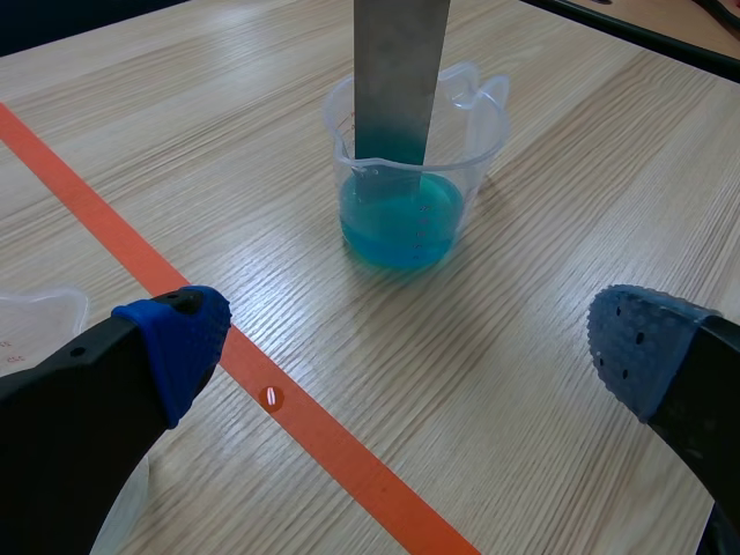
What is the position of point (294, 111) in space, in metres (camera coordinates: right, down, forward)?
(-0.065, -0.145, 0.374)

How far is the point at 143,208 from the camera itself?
296 millimetres

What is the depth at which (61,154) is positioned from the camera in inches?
12.73

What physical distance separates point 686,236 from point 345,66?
0.319m

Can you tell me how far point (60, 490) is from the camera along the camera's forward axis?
2.61 inches

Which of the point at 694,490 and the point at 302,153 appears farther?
the point at 302,153

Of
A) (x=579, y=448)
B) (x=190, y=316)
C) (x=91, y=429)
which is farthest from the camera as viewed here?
(x=579, y=448)

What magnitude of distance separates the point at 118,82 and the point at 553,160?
0.368 metres

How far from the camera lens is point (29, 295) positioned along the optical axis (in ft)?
0.820

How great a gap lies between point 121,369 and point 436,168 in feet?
0.539

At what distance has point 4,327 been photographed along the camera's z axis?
0.237 meters

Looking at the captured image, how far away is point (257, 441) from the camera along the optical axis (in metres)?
0.210

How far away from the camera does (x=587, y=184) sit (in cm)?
34.1

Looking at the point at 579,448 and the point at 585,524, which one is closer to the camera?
the point at 585,524

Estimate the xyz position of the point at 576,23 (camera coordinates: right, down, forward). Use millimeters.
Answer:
(234, -304, 518)

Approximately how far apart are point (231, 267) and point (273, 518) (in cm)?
14.2

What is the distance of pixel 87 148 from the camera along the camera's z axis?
1.079 feet
